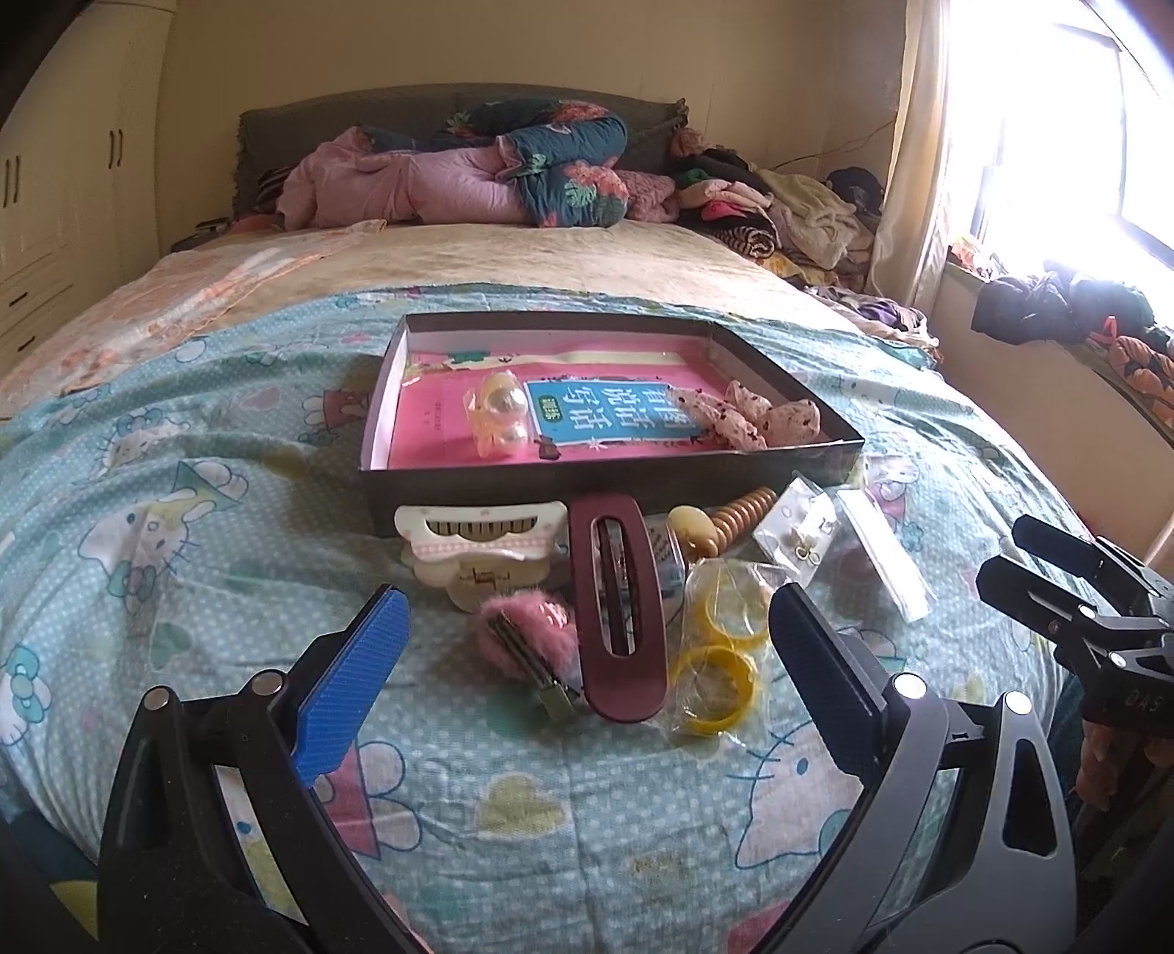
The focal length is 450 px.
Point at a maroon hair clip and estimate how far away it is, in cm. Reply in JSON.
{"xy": [625, 660], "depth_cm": 15.0}
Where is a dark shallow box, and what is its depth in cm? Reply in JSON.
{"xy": [703, 478], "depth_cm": 23.0}
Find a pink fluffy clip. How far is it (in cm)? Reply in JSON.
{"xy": [536, 614], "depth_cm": 15.1}
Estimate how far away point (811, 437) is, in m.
0.261
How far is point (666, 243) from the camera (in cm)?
110.9
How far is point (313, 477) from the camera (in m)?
0.226
